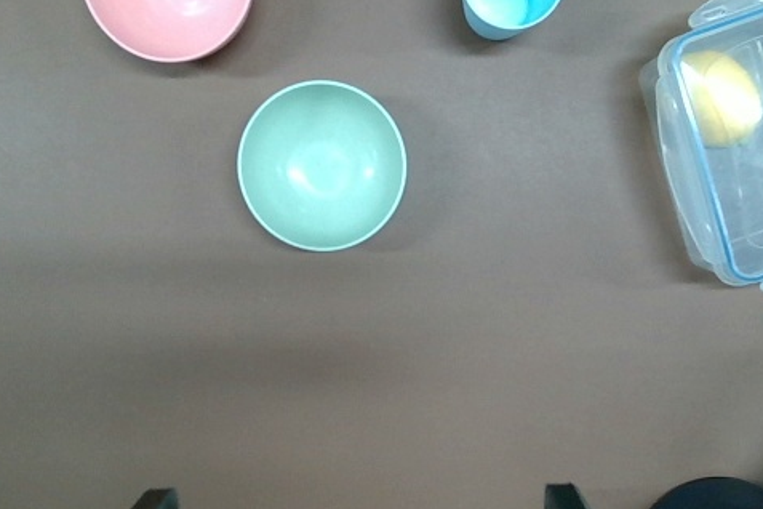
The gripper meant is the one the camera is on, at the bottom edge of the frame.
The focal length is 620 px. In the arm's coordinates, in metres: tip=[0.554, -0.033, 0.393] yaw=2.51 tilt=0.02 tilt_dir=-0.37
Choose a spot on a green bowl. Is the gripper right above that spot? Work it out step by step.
Green bowl: pixel (322, 152)
Spot straight below the gripper: (399, 280)
Offset right in the picture ~ -0.066 m
Offset up in the picture ~ 0.113 m
Picture right, in the arm's axes = (cos(yaw), sin(yaw)) = (cos(2.51), sin(2.51)) = (-0.807, 0.590)
Picture up, in the arm's axes = (-sin(yaw), cos(yaw)) = (-0.590, -0.807)
Move = offset right * picture right + offset up * picture up = -0.066 * (-0.807, 0.590) + 0.113 * (-0.590, -0.807) = (-0.013, -0.130) m
New position = tip + move = (0.554, -0.033) + (-0.013, -0.130) = (0.541, -0.163) m
Length of the move = sqrt((-0.013)**2 + (-0.130)**2) = 0.131 m
Lined up (within 0.02 m)? 0.131 >= 0.02, so no
